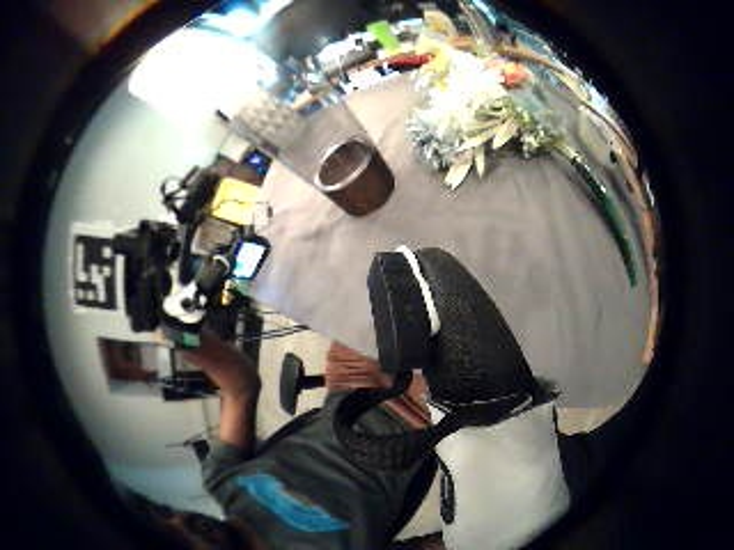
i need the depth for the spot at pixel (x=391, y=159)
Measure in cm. 31.9 cm.
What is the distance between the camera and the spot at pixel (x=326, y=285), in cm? 37.7 cm.
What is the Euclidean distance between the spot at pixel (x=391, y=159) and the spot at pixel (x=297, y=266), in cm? 33.8 cm.
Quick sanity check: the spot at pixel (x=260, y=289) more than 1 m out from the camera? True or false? False.
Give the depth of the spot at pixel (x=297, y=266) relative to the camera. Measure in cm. 44.3 cm.
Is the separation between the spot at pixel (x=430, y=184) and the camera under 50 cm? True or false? True.
